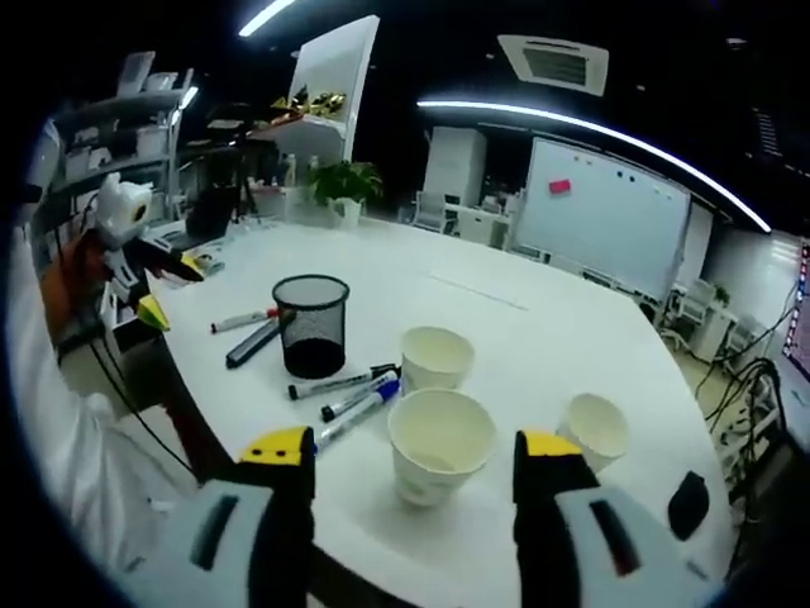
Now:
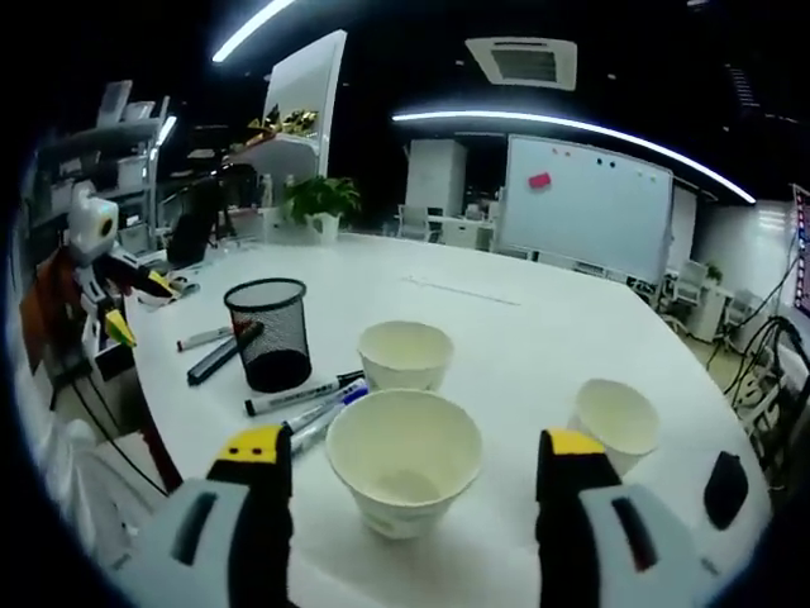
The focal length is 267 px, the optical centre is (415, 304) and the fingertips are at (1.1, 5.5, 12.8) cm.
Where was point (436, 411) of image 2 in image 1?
[461, 407]
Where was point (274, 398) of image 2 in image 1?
[315, 384]
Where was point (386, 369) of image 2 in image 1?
[422, 369]
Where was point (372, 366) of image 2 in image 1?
[410, 366]
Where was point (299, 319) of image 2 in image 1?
[339, 316]
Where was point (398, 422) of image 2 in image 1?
[432, 413]
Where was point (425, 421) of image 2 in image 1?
[453, 413]
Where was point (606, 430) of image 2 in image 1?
[588, 433]
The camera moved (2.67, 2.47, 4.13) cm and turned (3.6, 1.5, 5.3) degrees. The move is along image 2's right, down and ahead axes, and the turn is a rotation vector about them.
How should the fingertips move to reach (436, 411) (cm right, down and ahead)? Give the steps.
In image 1: (461, 407)
Lens distortion: too large to triangulate
Depth ≈ 14.2 cm
Right of the camera ≈ 1.1 cm
Down from the camera ≈ 6.1 cm
Offset = (right, down, depth) - fingertips = (1.1, 6.1, 14.2) - (1.1, 5.5, 12.8) = (0.0, 0.6, 1.4) cm
Would the fingertips close on that exact spot? maybe
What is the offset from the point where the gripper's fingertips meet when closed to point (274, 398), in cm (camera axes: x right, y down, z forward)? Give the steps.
In image 1: (315, 384)
Lens distortion: too large to triangulate
Depth ≈ 21.5 cm
Right of the camera ≈ -13.4 cm
Down from the camera ≈ 8.9 cm
Offset = (right, down, depth) - fingertips = (-13.4, 8.9, 21.5) - (1.1, 5.5, 12.8) = (-14.5, 3.4, 8.7) cm
Would the fingertips close on that exact spot? no
